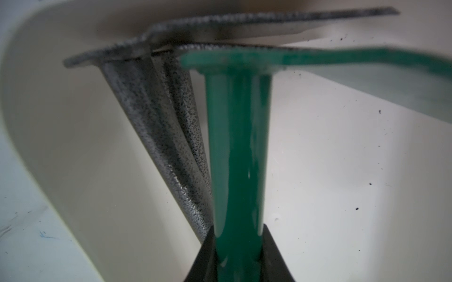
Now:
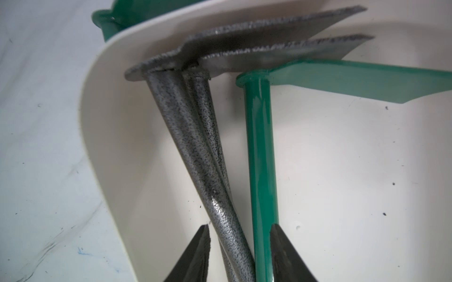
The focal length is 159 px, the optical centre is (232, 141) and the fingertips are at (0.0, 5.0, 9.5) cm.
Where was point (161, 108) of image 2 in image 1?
[124, 109]
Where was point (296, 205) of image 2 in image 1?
[277, 200]
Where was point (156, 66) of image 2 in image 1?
[112, 55]
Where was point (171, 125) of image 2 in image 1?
[140, 131]
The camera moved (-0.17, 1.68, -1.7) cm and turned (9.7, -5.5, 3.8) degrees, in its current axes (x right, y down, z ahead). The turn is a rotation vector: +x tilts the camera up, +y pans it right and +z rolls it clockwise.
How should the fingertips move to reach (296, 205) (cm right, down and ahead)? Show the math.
In image 1: (277, 200)
Lens distortion: small
With the camera's turn undone = (277, 200) rotated by (-9.7, 5.5, -3.8) degrees = (304, 232)
Parallax in y = 232 - 205 = 27 px
Pixels from centre = 232 - 141 = 91 px
Depth = (focal length * move down - pixels from centre * move ahead) / parallax = (159 * 1.68 - 91 * (-1.7)) / 27 = (267.12 - (-154.7)) / 27 = 421.82 / 27 = 15.6 cm
Right of the camera ≈ 6.3 cm
Down from the camera ≈ 5.9 cm
From the fingertips = (right, down, depth) - fingertips = (6.3, 5.9, 15.6) - (0.0, 5.0, 9.5) = (6.3, 0.9, 6.1) cm
Between the fingers? no
